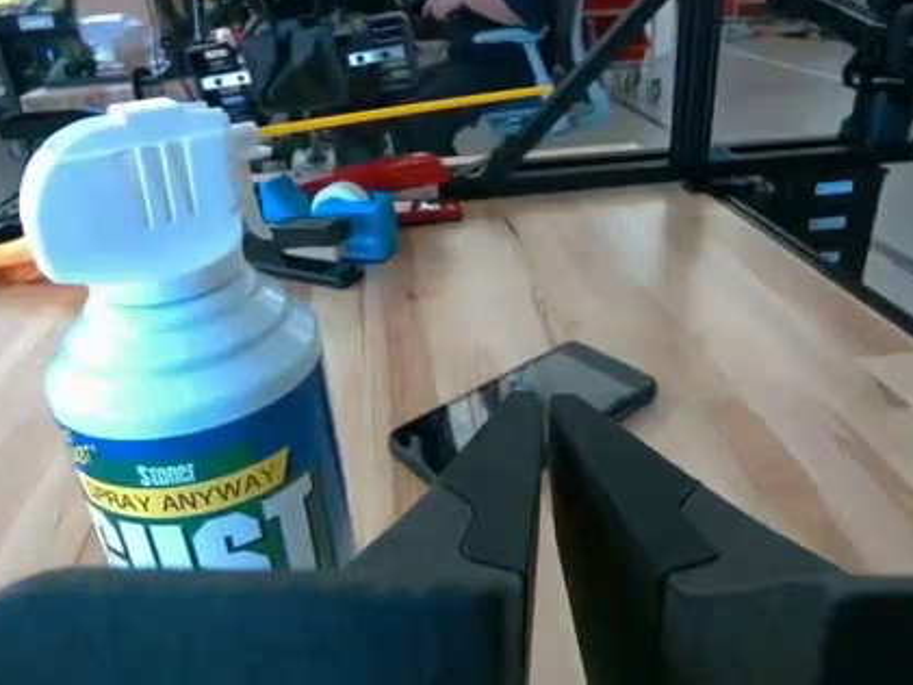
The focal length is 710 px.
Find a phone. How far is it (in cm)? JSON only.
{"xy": [580, 371], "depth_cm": 43.5}
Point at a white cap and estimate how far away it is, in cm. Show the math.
Pixel: (135, 196)
Edges: (142, 101), (147, 302)
Span in pixels = sqrt((147 - 142)^2 + (302 - 101)^2) = 201 px
Actual span: about 4.4 cm
Depth = focal length * actual span / span in pixels = 710 * 4.4 / 201 = 15.5 cm
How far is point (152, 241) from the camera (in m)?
0.15
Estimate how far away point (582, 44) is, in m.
2.19
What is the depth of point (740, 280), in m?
0.56
